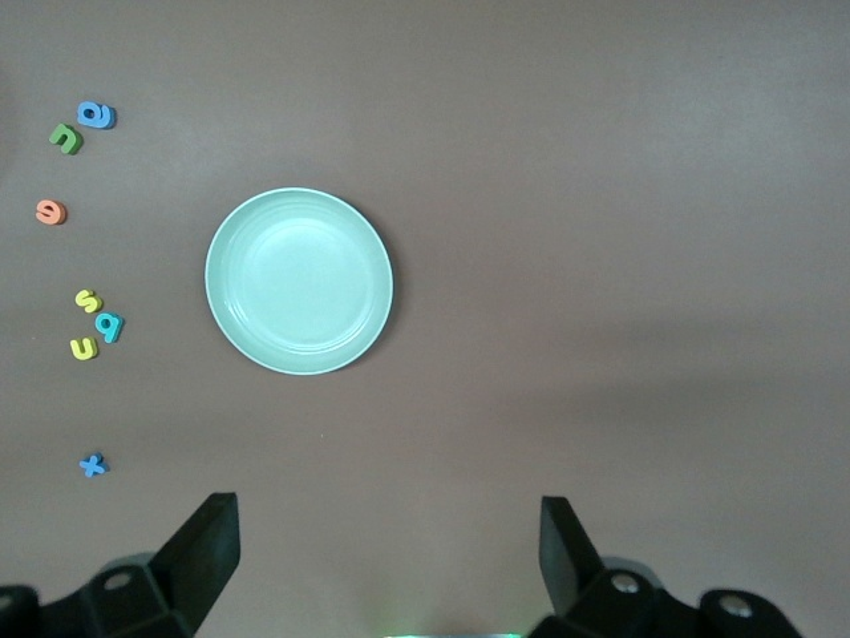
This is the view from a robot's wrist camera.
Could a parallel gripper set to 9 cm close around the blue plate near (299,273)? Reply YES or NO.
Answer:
NO
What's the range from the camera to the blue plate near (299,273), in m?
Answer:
0.559 m
